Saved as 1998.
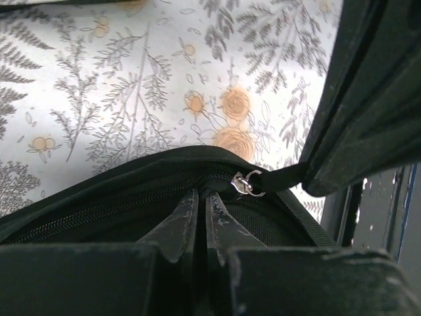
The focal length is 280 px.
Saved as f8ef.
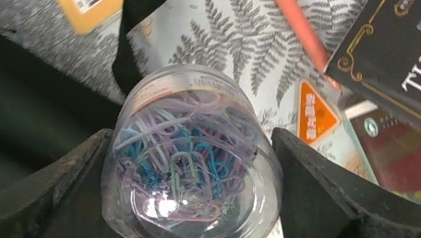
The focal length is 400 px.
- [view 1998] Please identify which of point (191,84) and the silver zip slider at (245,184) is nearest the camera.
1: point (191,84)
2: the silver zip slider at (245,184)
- 2: the silver zip slider at (245,184)
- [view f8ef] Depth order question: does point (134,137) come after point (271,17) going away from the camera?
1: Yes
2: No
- 2: No
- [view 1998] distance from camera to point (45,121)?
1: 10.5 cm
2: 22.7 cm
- 2: 22.7 cm
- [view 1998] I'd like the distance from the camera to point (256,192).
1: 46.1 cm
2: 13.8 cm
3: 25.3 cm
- 2: 13.8 cm
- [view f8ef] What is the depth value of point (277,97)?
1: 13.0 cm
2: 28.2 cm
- 2: 28.2 cm
